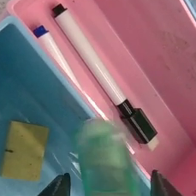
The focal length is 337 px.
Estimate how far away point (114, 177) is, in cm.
13.4
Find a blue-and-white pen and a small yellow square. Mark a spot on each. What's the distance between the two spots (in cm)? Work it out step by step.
Blue-and-white pen: at (56, 49), depth ≈ 19.8 cm
Small yellow square: at (25, 150), depth ≈ 18.9 cm
Difference in the image plane ≈ 6.1 cm
Depth difference = 19.8 - 18.9 = 0.9 cm
Distance = sqrt(difference in the image plane^2 + depth difference^2) = sqrt(6.1^2 + 0.9^2) = 6.2 cm
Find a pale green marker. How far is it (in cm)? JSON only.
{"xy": [110, 180], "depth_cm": 13.4}
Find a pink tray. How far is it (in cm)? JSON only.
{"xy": [177, 61], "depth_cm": 20.2}
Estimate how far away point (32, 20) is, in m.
0.198
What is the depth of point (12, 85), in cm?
19.5
